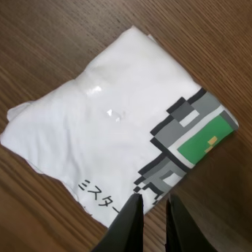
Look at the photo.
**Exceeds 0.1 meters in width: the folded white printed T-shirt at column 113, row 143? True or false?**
True.

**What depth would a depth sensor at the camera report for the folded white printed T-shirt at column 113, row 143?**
~0.223 meters.

